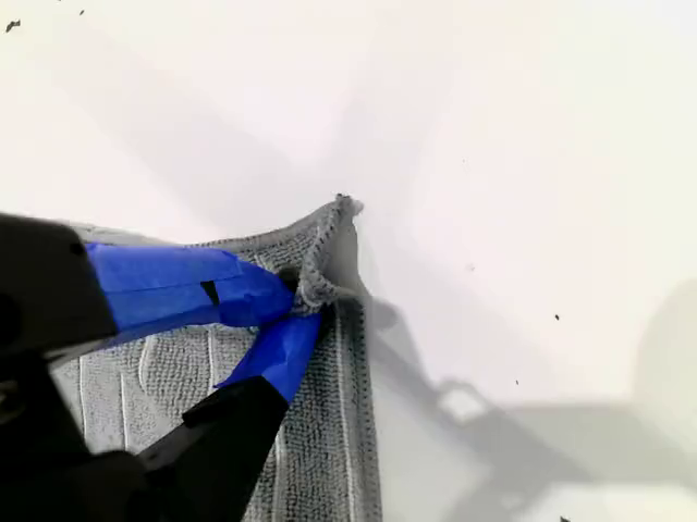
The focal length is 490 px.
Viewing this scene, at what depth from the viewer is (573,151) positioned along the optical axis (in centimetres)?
11.8

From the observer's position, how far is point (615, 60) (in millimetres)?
113

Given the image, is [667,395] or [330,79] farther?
[330,79]

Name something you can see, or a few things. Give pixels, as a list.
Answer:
- cloth (164, 369)

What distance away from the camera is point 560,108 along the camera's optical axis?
11.9 centimetres

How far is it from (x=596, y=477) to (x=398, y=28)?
0.416 feet

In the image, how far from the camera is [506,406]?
126 mm

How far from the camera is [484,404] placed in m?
0.128

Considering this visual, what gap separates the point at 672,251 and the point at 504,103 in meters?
0.052

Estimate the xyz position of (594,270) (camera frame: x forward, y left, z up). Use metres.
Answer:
(0.116, -0.057, -0.002)

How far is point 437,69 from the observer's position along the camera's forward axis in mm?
134

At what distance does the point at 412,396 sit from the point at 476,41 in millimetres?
97

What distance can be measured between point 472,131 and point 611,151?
0.110 feet

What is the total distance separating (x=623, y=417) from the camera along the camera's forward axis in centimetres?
11.3

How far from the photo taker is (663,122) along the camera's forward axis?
0.109m

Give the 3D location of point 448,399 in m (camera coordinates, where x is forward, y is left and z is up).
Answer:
(0.133, -0.026, -0.038)
